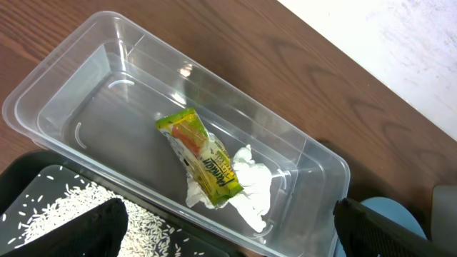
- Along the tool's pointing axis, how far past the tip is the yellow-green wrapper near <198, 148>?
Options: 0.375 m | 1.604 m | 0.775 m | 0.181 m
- 0.181 m
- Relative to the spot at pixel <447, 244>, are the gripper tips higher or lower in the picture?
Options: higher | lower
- higher
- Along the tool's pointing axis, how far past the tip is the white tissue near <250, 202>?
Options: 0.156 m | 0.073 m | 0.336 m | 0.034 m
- 0.156 m
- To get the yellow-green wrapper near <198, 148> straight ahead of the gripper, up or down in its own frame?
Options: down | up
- down
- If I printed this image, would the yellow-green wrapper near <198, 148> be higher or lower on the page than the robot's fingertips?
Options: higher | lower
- higher
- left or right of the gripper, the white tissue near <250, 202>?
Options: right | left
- right
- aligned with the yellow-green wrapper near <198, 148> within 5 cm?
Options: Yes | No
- No
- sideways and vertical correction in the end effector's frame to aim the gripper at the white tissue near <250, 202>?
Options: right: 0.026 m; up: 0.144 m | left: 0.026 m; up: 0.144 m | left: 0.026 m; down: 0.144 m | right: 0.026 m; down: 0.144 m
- right: 0.026 m; down: 0.144 m
